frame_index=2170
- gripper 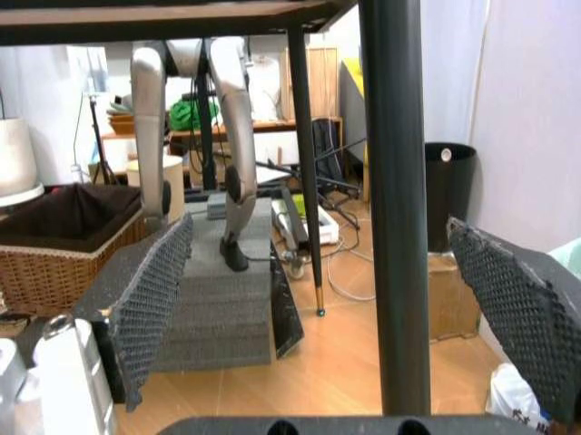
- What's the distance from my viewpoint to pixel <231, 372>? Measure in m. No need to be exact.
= 0.88
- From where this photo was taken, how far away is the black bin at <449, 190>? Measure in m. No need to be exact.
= 0.89
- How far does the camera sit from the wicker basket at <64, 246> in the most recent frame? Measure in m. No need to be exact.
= 0.84
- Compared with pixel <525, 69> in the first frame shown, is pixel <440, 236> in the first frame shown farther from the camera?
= yes
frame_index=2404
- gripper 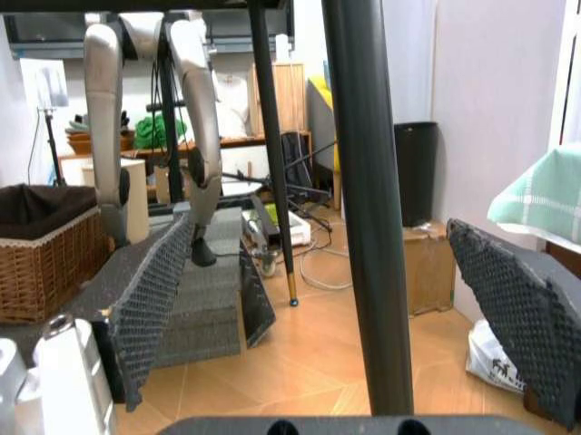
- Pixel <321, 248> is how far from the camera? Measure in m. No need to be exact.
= 1.43
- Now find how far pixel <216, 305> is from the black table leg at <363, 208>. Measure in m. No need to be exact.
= 0.66
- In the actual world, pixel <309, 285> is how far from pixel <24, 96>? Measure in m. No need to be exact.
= 2.34
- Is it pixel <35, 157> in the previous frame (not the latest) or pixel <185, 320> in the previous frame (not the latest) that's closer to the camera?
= pixel <185, 320> in the previous frame (not the latest)
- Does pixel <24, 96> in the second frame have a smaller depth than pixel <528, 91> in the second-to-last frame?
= no
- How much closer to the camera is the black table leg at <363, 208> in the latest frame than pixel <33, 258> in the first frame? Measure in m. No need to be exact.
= 0.60
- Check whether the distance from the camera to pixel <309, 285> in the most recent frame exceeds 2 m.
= no
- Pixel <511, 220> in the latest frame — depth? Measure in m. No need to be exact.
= 0.59
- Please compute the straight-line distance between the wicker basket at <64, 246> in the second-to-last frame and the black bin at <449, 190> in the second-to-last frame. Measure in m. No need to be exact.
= 1.15
